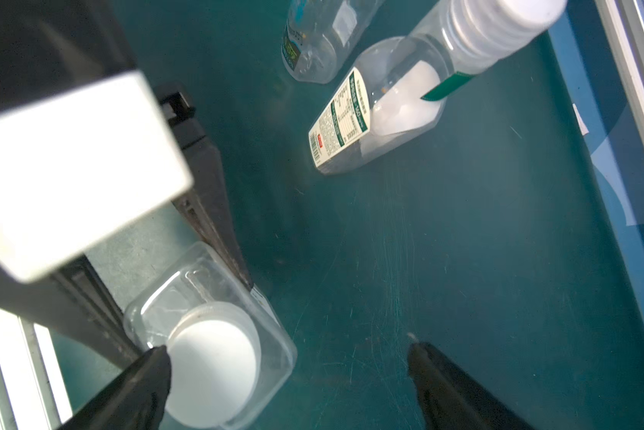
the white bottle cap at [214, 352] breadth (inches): 1.3
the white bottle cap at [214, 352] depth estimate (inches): 3.8
